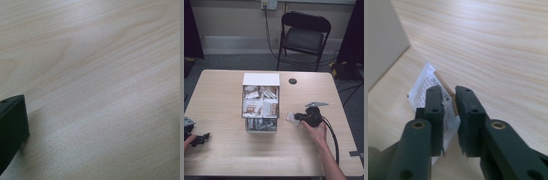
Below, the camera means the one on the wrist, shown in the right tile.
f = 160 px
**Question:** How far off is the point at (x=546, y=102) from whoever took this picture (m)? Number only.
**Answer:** 0.133

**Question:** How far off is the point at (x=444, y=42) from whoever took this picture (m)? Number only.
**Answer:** 0.178

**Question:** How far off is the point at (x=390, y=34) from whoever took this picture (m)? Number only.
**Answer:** 0.151

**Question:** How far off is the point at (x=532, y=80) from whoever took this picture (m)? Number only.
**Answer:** 0.143

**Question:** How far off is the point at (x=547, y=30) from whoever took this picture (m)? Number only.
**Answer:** 0.170

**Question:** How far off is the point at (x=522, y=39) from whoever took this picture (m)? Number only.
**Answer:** 0.167

